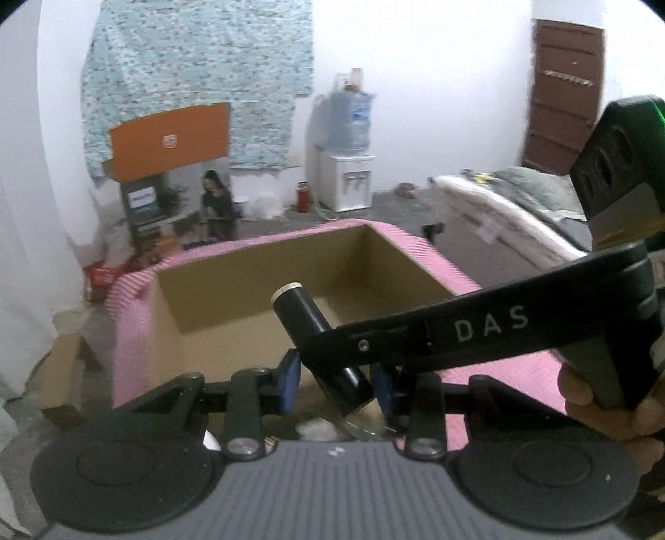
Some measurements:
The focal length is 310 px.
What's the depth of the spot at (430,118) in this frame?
191.8 centimetres

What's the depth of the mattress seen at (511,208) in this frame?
63.3 centimetres

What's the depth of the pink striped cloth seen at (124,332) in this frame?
37.4 centimetres

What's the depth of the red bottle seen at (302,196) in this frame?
177.9 centimetres

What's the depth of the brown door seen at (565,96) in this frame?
178.3 centimetres

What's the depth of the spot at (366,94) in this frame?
147.4 centimetres

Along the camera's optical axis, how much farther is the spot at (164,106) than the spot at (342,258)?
81.5 centimetres

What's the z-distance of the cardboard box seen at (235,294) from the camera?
40.7 centimetres

